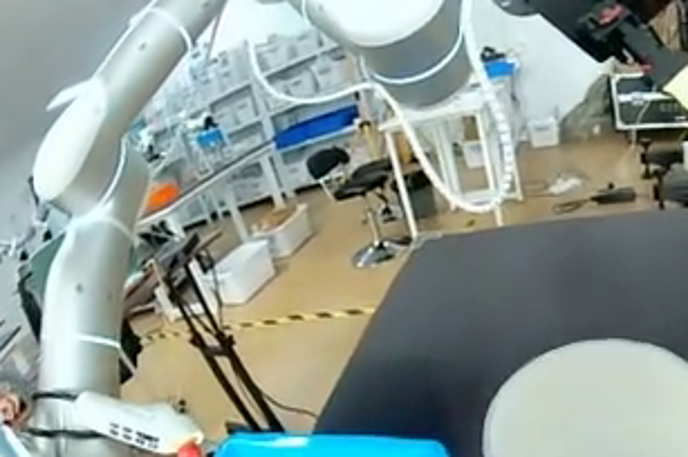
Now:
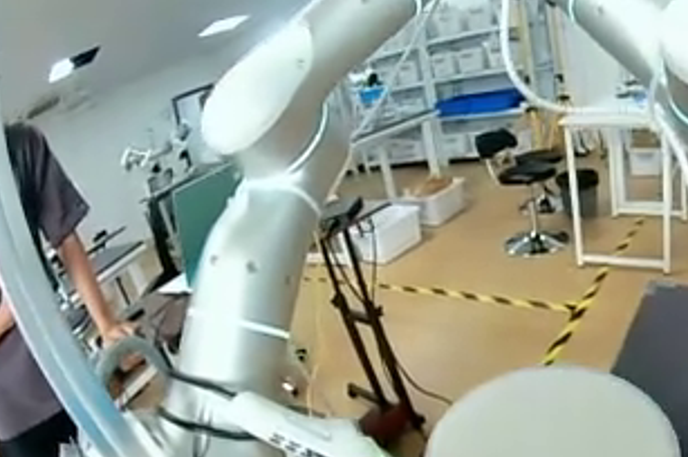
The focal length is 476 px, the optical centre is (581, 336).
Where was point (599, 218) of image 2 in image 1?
[437, 215]
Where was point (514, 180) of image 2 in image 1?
[348, 193]
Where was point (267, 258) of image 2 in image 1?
[91, 279]
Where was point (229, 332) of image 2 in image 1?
[70, 347]
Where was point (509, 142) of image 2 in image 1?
[341, 158]
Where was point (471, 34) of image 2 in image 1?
[299, 60]
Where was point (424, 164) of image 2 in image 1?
[270, 199]
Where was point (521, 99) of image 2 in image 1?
[354, 116]
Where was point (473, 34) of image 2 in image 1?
[301, 60]
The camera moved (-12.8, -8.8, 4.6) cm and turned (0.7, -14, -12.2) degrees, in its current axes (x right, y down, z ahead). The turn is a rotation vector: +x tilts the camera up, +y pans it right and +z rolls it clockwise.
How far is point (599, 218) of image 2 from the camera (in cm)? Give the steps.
Same point in image 1: (437, 215)
Lens distortion: too large to triangulate
Depth by eye ~ 287.5 cm
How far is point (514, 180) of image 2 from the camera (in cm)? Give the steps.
Same point in image 1: (348, 193)
Lens distortion: too large to triangulate
Depth by eye ~ 238.3 cm
